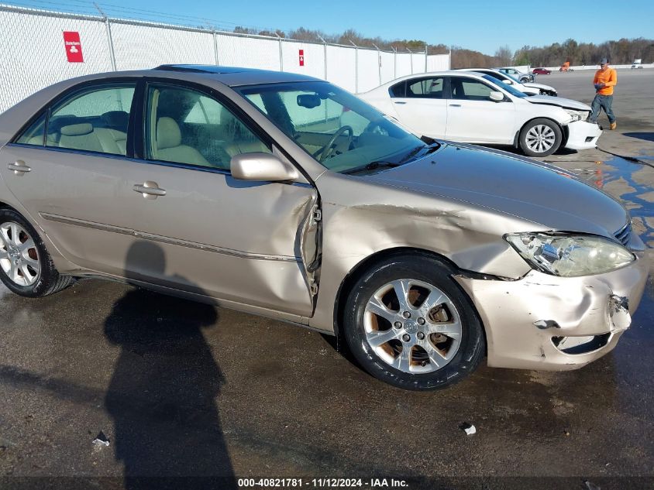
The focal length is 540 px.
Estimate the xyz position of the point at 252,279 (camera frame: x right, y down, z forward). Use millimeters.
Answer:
(-431, 198, 3146)

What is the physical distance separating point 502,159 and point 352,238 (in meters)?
1.40

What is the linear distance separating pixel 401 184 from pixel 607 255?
1066 millimetres

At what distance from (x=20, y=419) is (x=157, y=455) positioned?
86 centimetres

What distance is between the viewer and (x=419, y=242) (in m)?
2.71

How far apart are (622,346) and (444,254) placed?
1.57 m

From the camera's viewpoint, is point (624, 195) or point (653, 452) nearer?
point (653, 452)

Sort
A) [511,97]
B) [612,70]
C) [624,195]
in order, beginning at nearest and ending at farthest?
[624,195] → [511,97] → [612,70]

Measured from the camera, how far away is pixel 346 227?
9.39ft

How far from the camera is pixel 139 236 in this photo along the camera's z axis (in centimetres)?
345

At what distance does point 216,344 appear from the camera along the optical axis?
3.54 metres

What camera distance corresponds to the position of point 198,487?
7.59 feet

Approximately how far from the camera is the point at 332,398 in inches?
116

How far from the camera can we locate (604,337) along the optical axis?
270 centimetres

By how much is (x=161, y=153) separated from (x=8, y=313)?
1864 mm

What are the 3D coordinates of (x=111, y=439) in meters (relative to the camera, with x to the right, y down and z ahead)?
(-1.05, 0.95, 2.63)

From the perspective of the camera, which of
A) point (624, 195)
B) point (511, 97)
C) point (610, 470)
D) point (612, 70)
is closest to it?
point (610, 470)

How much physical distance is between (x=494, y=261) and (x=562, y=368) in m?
0.66

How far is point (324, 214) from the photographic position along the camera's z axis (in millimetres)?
2900

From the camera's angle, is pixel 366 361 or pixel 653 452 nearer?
pixel 653 452

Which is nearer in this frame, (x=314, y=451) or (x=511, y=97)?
(x=314, y=451)

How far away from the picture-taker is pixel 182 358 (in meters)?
3.38

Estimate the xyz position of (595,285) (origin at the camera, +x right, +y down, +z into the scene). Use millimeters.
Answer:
(1269, 190, 2554)
